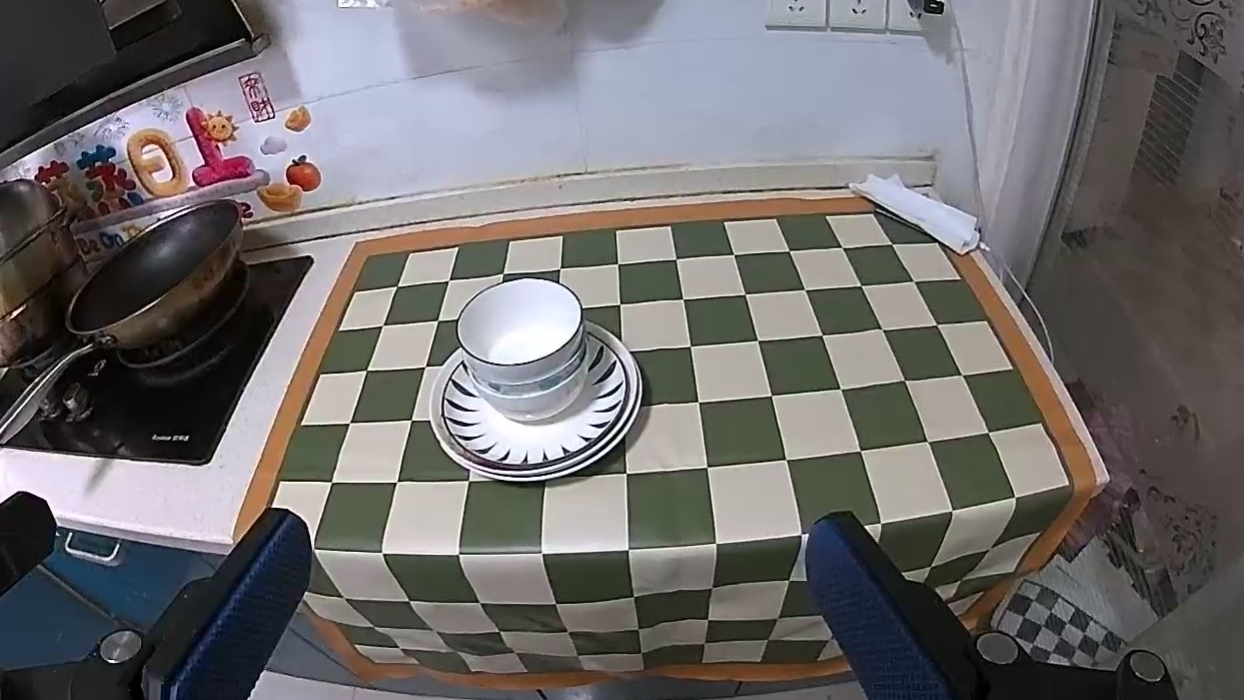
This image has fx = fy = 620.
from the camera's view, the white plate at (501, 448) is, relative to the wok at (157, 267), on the right.
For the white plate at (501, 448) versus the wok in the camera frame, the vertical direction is down.
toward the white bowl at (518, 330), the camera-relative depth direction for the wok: closer
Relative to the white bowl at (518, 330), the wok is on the left in the image.
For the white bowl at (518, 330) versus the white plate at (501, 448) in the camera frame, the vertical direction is up.
